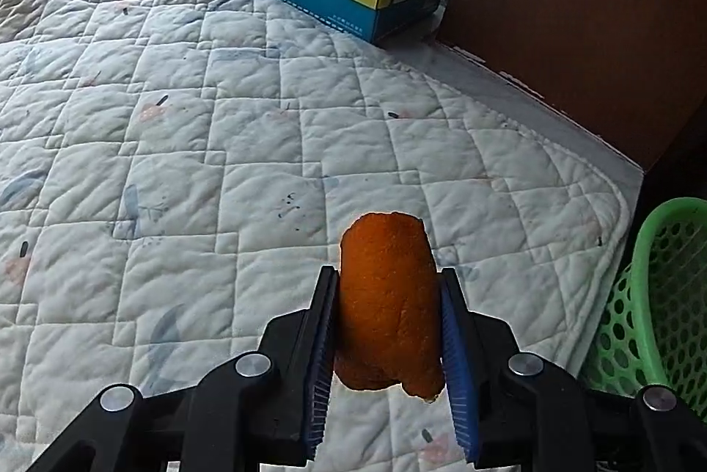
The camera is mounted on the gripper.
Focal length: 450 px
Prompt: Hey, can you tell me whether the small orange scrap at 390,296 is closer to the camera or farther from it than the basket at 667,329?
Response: closer

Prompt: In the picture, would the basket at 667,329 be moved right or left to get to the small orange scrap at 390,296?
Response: left

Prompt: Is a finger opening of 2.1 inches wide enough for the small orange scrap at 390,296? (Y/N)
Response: Y

